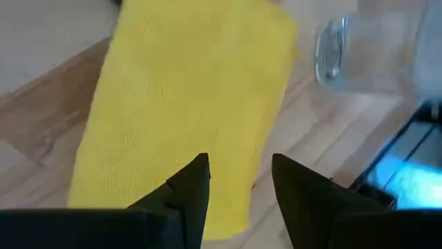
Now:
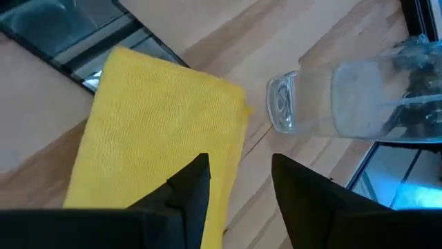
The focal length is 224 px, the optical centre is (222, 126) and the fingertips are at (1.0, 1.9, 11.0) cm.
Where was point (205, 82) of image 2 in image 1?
[254, 8]
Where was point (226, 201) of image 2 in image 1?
[259, 157]
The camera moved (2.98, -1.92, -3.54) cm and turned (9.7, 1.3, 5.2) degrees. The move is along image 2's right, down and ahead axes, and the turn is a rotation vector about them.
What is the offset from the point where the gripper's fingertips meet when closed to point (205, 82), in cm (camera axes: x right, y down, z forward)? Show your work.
Same point in image 1: (254, 8)
Lens distortion: small
With the camera's turn undone = (254, 8) rotated by (-9.7, -1.3, -5.2) degrees = (238, 51)
Shift in x = 238 − 205 = 33 px
Pixels from centre = 238 − 222 = 16 px
Depth = (focal length × move right − pixels from centre × move ahead) / shift = (224 × 2.98 − 16 × (-3.54)) / 33 = (667.52 − (-56.64)) / 33 = 724.16 / 33 = 21.9 cm
Right of the camera = (x − centre x) × depth / focal length = (205 − 222) × 21.9 / 224 = -1.7 cm
Down from the camera = (y − centre y) × depth / focal length = (82 − 126) × 21.9 / 224 = -4.3 cm
From the fingertips = (right, down, depth) − fingertips = (-1.7, -4.3, 21.9) − (1.0, 1.9, 11.0) = (-2.7, -6.2, 10.9) cm
Between the fingers? no
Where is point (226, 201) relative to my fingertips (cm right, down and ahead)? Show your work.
Same point in image 1: (259, 157)
Lens distortion: small
With the camera's turn undone = (259, 157) rotated by (-9.7, -1.3, -5.2) degrees = (260, 193)
Shift in x = 260 − 226 = 34 px
Pixels from centre = 260 − 222 = 38 px
Depth = (focal length × move right − pixels from centre × move ahead) / shift = (224 × 2.98 − 38 × (-3.54)) / 34 = (667.52 − (-134.52)) / 34 = 802.04 / 34 = 23.6 cm
Right of the camera = (x − centre x) × depth / focal length = (226 − 222) × 23.6 / 224 = 0.4 cm
Down from the camera = (y − centre y) × depth / focal length = (201 − 126) × 23.6 / 224 = 7.9 cm
From the fingertips = (right, down, depth) − fingertips = (0.4, 7.9, 23.6) − (1.0, 1.9, 11.0) = (-0.6, 6.0, 12.6) cm
Between the fingers? no
